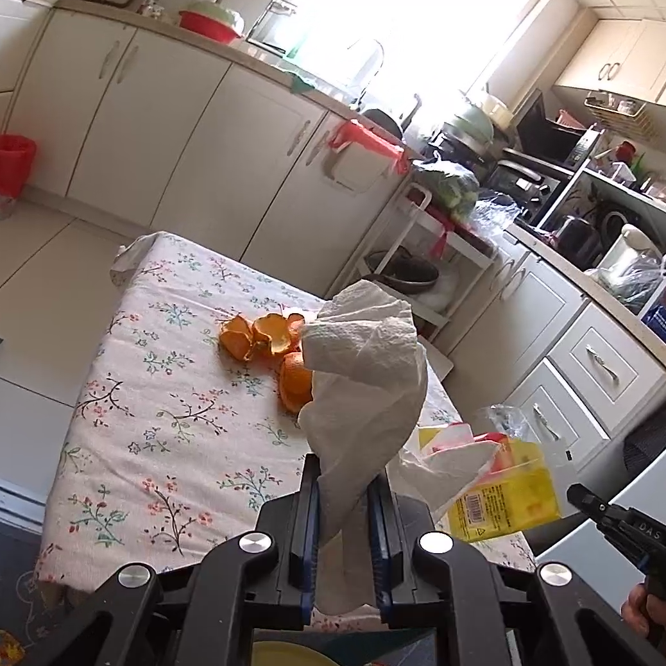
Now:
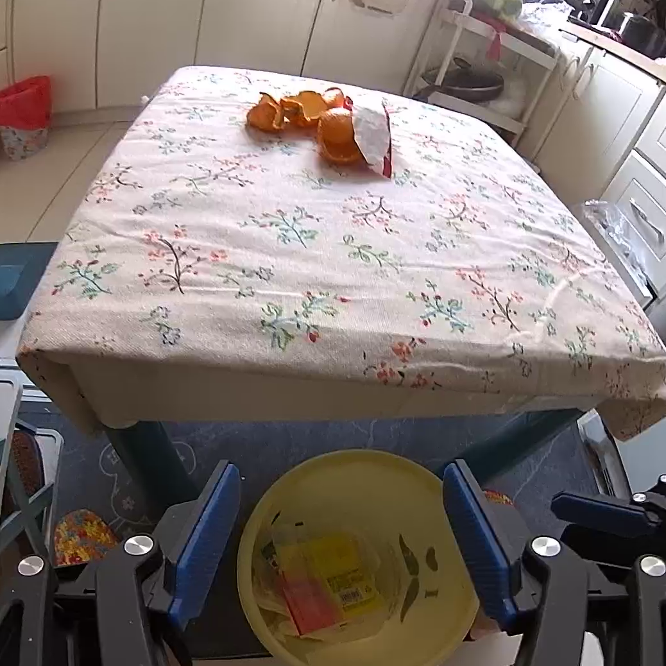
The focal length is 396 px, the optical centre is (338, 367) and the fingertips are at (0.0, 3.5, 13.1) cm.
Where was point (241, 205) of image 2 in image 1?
[219, 461]
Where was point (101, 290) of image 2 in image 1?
[115, 540]
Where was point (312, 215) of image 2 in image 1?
[273, 478]
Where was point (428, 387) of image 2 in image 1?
[351, 630]
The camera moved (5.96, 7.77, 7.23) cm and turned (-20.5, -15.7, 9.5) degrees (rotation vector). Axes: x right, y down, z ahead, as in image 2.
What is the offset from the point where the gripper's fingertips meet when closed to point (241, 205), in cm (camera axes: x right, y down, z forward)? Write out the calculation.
Same point in image 1: (219, 461)
Lens distortion: too large to triangulate
Estimated depth ≈ 24.2 cm
Right of the camera ≈ -6.4 cm
Down from the camera ≈ -10.7 cm
From the fingertips = (right, down, depth) - fingertips = (-6.4, -10.7, 24.2) - (0.0, 3.5, 13.1) = (-6.4, -14.2, 11.1) cm
Between the fingers? no
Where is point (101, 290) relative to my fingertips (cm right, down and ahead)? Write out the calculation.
Same point in image 1: (115, 540)
Lens distortion: large, but it has little effect on this depth
With the camera's turn undone = (115, 540) rotated by (20.5, 15.7, -9.5) degrees = (269, 400)
Parallax in x = 269 - 101 = 168 px
Pixels from centre = 269 - 338 = -69 px
Depth = (focal length · move right - pixels from centre · move ahead) / parallax = (396 · 5.96 - (-69) · 7.23) / 168 = (2360.16 - (-498.87)) / 168 = 2859.03 / 168 = 17.0 cm
Right of the camera ≈ -11.9 cm
Down from the camera ≈ -3.8 cm
From the fingertips = (right, down, depth) - fingertips = (-11.9, -3.8, 17.0) - (0.0, 3.5, 13.1) = (-11.9, -7.3, 3.9) cm
Between the fingers? no
